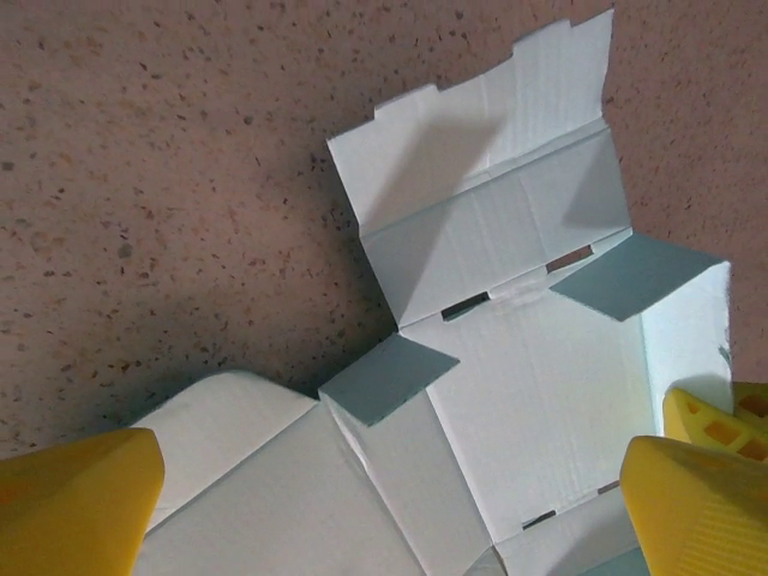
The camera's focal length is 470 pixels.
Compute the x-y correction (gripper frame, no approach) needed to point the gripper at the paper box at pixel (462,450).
right by 0.033 meters, down by 0.091 meters
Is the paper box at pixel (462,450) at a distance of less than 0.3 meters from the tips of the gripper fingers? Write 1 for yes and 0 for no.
1
